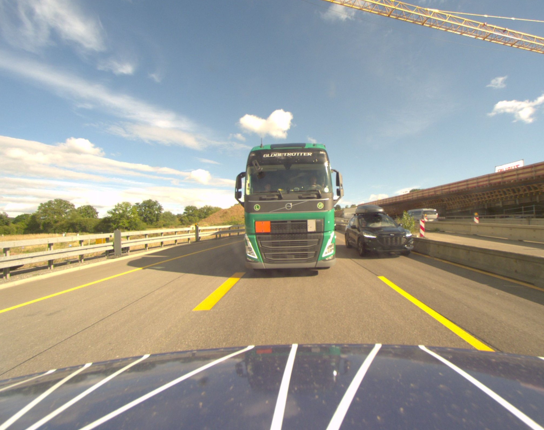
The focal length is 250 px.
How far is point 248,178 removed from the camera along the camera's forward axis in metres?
6.70

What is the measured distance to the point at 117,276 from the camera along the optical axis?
27.9ft

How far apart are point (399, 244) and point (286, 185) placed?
4.64 metres

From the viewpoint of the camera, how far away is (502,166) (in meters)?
25.7

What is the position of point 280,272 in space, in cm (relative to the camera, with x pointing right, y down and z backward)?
(24, 145, -614)

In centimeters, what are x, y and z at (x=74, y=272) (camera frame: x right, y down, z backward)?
(-661, 197, -903)

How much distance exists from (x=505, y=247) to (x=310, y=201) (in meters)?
10.3

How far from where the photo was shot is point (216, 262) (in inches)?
398

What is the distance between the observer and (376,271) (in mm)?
7126

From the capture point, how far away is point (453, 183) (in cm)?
3365

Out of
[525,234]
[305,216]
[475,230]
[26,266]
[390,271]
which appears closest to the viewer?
[305,216]

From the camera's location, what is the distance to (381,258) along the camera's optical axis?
363 inches

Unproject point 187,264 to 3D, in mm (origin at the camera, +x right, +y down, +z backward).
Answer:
(-3252, 1939, -10001)

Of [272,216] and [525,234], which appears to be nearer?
[272,216]

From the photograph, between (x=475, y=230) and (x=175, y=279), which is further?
(x=475, y=230)

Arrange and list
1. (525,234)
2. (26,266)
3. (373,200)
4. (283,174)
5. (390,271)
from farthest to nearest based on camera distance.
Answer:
1. (373,200)
2. (525,234)
3. (26,266)
4. (390,271)
5. (283,174)

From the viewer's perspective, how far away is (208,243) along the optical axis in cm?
1899

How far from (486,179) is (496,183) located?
1.46 m

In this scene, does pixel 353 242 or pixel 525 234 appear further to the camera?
pixel 525 234

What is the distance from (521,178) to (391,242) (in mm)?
26214

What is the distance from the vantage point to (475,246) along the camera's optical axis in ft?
35.8

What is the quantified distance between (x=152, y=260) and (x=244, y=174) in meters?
7.38

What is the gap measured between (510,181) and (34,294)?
3715 cm
